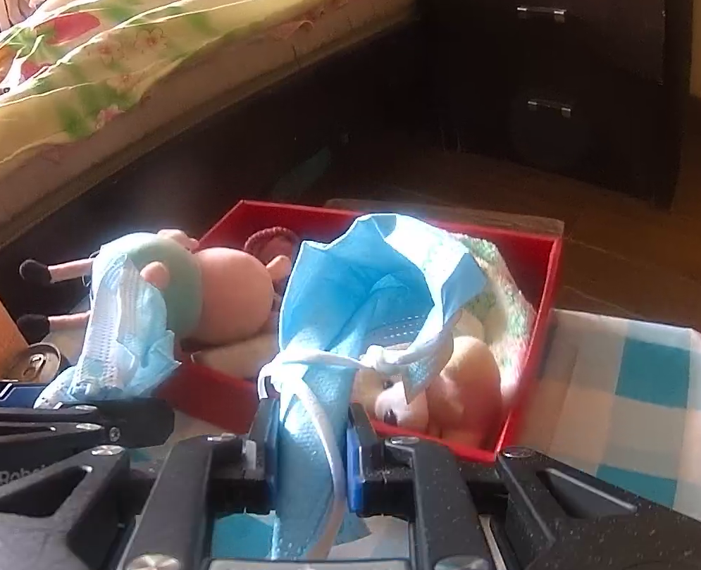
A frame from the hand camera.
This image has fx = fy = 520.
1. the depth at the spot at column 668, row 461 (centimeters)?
27.1 centimeters.
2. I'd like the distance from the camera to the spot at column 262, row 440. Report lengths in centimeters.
10.3 centimeters.
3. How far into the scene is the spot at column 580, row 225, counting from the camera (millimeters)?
888 millimeters.
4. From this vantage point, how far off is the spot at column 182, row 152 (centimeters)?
67.7 centimeters.
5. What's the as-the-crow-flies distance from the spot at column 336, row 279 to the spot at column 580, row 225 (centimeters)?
86.1 centimeters.
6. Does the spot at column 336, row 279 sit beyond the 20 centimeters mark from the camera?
No.
